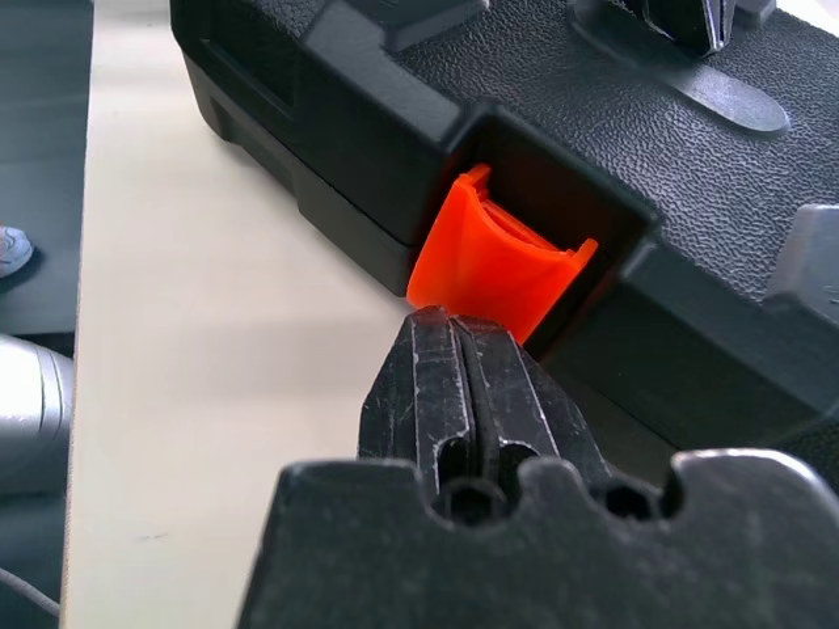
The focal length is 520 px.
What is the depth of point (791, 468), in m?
0.050
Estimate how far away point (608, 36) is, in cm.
11.9
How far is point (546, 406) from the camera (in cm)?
6.8
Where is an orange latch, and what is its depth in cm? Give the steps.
Location: (490, 270)
Edge pixels: (433, 224), (552, 305)
Size in pixels = sqrt((552 - 433)^2 + (305 - 224)^2) = 144 px
Real size: about 2.7 cm
Distance from the camera = focal length * real size / size in pixels = 520 * 2.7 / 144 = 9.8 cm
